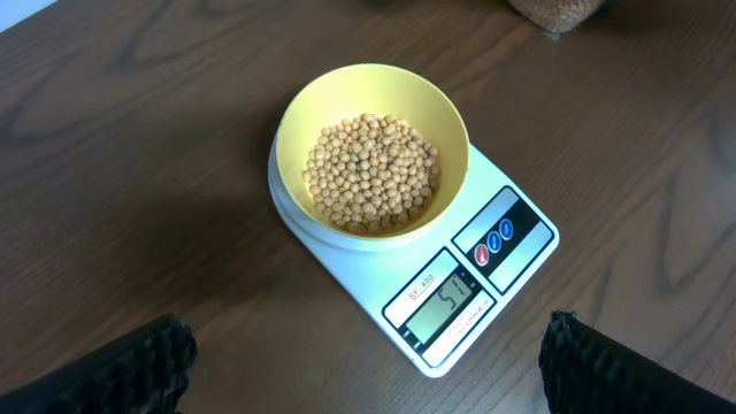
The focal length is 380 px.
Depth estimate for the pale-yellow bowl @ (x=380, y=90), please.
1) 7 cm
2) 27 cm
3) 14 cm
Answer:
2
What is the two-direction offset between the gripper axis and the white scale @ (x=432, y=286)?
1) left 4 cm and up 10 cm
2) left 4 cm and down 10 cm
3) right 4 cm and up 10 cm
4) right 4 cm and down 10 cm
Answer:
4
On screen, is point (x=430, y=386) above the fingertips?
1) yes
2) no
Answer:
2
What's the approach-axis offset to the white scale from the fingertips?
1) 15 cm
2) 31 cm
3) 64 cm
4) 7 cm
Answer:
1
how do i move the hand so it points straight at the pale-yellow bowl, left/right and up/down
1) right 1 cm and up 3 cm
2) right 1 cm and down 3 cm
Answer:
1
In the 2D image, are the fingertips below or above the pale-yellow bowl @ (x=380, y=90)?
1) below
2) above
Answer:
1
